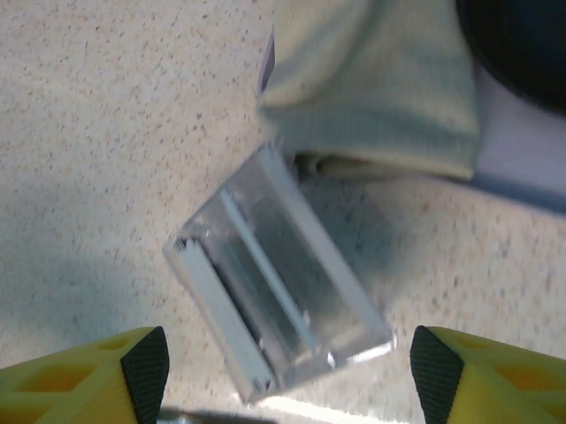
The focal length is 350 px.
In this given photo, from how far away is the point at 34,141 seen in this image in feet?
1.075

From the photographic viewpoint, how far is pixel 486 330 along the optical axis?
17.9 centimetres

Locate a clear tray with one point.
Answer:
(283, 291)

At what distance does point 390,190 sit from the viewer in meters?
0.196

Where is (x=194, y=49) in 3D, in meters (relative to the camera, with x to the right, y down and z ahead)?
(-0.065, -0.120, 0.248)

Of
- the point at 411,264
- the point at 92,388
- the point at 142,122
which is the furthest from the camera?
the point at 142,122

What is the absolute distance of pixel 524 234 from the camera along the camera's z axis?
6.72 inches

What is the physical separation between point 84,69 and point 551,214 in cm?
35.1

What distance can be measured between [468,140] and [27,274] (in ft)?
1.297

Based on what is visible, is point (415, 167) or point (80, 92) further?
point (80, 92)

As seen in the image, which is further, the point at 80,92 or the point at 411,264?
the point at 80,92

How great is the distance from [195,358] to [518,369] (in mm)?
233

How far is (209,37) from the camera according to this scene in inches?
9.54

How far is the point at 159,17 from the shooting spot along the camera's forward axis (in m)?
0.260

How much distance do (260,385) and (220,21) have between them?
23.1cm

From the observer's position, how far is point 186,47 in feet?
0.823

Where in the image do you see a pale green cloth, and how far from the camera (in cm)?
(380, 79), 17.5 cm

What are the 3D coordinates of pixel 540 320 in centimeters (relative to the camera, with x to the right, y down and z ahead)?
(12.7, 5.2, 16.9)

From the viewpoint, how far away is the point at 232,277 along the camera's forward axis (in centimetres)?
17.7
